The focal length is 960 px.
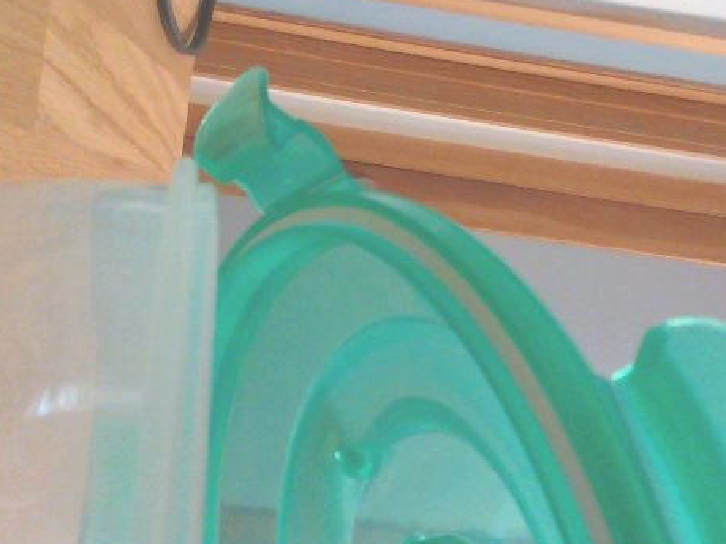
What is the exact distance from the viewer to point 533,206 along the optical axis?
1.599 m

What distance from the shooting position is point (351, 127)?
1509mm

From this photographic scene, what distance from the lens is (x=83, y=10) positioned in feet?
1.084

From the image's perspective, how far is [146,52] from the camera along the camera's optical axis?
1.396 feet

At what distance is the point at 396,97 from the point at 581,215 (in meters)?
0.410

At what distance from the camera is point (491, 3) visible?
2.788ft

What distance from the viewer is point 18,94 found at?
285 millimetres

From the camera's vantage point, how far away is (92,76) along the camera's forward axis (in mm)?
353

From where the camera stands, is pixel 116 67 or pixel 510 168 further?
pixel 510 168

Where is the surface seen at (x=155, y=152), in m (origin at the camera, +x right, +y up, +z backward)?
(-0.100, 0.058, -0.468)

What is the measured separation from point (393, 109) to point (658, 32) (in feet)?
1.884

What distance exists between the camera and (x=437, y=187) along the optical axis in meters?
1.583

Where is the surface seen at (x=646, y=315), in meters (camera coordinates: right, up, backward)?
(0.488, -0.075, -1.642)

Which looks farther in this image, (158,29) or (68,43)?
(158,29)

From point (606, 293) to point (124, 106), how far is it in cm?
133.9

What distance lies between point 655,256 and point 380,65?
23.46 inches

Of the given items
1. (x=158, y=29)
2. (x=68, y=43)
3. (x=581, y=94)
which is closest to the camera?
(x=68, y=43)

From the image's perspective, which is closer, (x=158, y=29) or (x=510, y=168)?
(x=158, y=29)

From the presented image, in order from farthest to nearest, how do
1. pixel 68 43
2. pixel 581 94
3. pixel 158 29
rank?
pixel 581 94, pixel 158 29, pixel 68 43

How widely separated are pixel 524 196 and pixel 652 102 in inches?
10.10

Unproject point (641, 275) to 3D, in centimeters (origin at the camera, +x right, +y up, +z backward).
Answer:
(47.8, -0.7, -163.3)

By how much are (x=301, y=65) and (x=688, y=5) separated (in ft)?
2.158

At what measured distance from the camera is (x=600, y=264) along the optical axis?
64.01 inches
